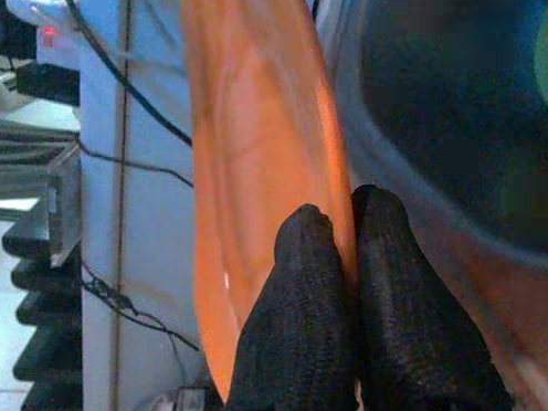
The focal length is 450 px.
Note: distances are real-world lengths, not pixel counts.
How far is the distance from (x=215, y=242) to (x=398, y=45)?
0.711 ft

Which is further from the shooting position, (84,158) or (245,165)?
(84,158)

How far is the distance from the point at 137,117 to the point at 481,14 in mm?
341

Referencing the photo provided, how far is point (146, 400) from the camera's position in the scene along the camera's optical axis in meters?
0.685

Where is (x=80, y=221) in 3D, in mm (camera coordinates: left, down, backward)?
(213, 18, -507)

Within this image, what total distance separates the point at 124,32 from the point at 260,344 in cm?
43.7

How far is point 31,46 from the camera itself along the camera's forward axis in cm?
49.2

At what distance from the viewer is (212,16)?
0.687ft

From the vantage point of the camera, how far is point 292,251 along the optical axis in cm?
7.6

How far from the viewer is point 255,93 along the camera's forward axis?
19.2 cm

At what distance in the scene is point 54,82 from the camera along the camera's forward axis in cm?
51.3

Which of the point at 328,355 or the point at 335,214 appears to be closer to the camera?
the point at 328,355

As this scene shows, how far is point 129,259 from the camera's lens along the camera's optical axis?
21.91 inches

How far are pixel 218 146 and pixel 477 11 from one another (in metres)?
0.256

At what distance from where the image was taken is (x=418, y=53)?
34.5 cm

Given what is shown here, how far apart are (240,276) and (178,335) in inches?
16.80

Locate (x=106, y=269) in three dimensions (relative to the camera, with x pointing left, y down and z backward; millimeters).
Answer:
(197, 76, -544)

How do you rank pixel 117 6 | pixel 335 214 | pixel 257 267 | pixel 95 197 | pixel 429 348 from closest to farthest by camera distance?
pixel 429 348, pixel 335 214, pixel 257 267, pixel 117 6, pixel 95 197

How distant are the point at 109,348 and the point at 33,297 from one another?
14.5cm

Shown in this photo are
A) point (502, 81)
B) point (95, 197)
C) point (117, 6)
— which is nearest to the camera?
point (502, 81)

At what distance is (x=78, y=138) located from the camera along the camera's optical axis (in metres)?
0.481

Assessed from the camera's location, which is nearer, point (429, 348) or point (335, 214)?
point (429, 348)

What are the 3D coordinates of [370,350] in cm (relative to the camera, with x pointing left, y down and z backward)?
(-1.4, 2.1, -6.4)
